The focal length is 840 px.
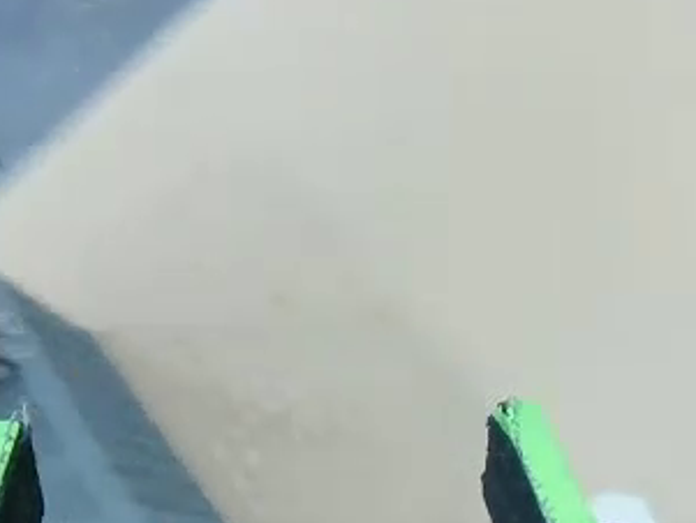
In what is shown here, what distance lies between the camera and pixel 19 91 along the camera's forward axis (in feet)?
5.485

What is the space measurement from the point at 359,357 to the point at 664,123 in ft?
0.655

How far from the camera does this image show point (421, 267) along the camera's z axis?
1.415 feet

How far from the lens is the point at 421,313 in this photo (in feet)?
1.394

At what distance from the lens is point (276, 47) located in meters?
0.492

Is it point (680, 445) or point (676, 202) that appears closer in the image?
point (680, 445)

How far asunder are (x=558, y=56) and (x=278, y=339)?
0.704 ft

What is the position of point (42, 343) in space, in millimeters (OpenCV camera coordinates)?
(-130, 38, 345)

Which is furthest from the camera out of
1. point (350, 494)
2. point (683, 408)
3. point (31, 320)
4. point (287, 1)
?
point (287, 1)

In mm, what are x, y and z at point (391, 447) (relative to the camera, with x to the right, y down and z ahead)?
(23, 92, 408)

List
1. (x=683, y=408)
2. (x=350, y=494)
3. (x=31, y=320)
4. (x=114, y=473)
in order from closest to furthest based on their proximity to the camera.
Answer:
(x=114, y=473)
(x=31, y=320)
(x=683, y=408)
(x=350, y=494)

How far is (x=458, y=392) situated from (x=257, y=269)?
12.7 centimetres

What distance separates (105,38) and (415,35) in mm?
1350

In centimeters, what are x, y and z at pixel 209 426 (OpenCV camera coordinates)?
(-7.1, 8.8, 43.3)

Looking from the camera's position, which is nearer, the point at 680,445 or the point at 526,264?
the point at 680,445

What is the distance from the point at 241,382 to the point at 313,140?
14.0cm

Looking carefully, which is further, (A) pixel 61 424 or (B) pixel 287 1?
(B) pixel 287 1

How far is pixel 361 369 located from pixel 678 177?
7.42 inches

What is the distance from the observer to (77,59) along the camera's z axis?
1660mm

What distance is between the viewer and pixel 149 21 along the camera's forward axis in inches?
64.91

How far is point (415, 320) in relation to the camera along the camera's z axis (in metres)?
0.425

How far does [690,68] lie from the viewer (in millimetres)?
423

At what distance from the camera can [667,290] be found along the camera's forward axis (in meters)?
0.396
